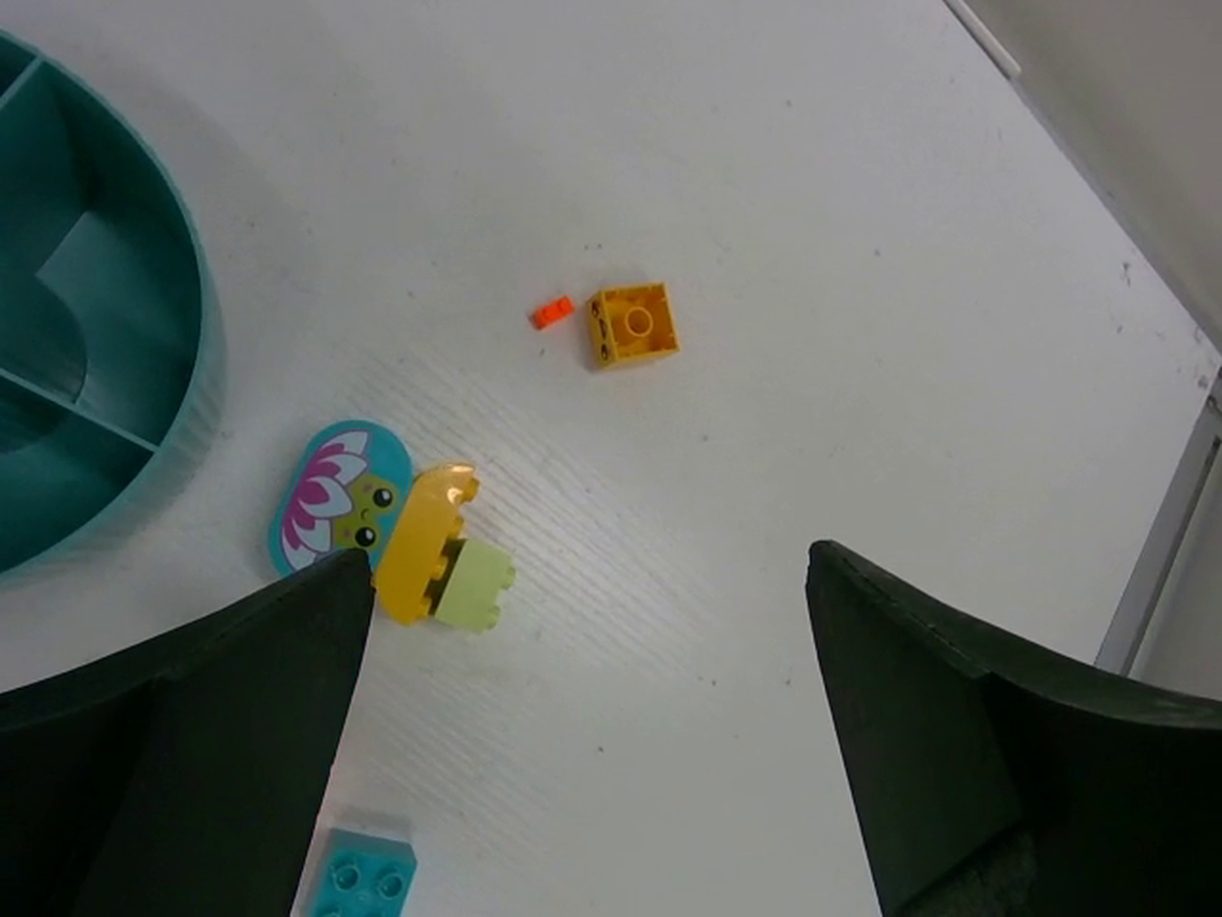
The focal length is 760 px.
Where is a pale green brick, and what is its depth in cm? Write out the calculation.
Location: (472, 583)
Edges: (462, 628), (491, 545)
Span in pixels = sqrt((491 - 462)^2 + (628 - 545)^2) = 88 px
Real span: about 3.2 cm
Distance from the camera = focal length * real span / span in pixels = 760 * 3.2 / 88 = 27.6 cm
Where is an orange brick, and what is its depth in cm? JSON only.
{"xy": [634, 321], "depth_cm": 33.4}
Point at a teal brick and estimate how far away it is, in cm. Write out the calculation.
Location: (367, 870)
Edges: (317, 871), (409, 888)
Span in pixels = sqrt((409 - 317)^2 + (888 - 871)^2) = 94 px
Real span: about 3.3 cm
Distance from the camera = focal length * real span / span in pixels = 760 * 3.3 / 94 = 26.7 cm
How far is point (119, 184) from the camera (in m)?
0.23
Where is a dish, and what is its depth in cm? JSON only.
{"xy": [119, 316], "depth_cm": 25.1}
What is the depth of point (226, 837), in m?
0.09
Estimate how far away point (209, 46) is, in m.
0.29
